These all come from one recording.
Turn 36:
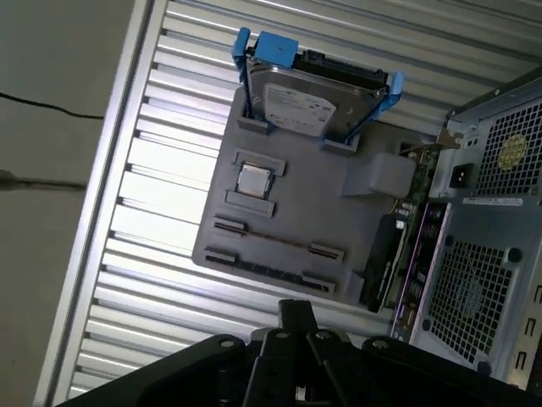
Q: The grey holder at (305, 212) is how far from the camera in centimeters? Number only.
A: 37.3
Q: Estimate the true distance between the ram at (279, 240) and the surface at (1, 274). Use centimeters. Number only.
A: 128.4
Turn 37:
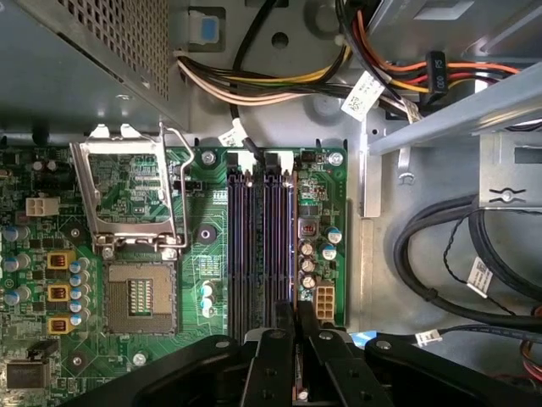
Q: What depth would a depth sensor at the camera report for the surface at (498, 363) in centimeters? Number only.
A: 21.0
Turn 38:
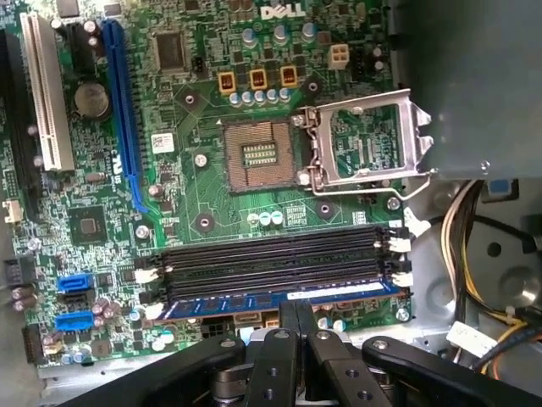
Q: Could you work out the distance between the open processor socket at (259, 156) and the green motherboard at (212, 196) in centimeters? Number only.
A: 3.8
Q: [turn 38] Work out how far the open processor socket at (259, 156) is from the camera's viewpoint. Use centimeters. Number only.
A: 20.6
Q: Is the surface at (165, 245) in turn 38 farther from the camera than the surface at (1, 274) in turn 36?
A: No
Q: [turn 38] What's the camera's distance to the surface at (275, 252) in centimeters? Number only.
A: 20.6
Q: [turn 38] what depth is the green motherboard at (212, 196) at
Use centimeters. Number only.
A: 20.7
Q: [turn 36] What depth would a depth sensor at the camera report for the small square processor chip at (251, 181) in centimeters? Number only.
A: 36.5
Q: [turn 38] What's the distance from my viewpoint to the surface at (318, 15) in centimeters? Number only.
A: 20.1
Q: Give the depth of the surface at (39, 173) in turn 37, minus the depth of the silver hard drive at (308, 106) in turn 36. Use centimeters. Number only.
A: -9.0
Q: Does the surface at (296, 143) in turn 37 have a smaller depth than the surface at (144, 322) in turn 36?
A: Yes
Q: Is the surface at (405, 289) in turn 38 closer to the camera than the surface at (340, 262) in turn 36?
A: Yes
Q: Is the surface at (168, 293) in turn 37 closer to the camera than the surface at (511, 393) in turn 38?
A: No
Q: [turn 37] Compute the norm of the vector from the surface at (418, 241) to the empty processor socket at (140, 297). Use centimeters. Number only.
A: 17.2
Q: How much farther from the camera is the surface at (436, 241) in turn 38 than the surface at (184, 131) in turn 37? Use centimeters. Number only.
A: 3.1
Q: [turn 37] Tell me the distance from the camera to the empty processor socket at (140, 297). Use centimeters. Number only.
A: 19.2
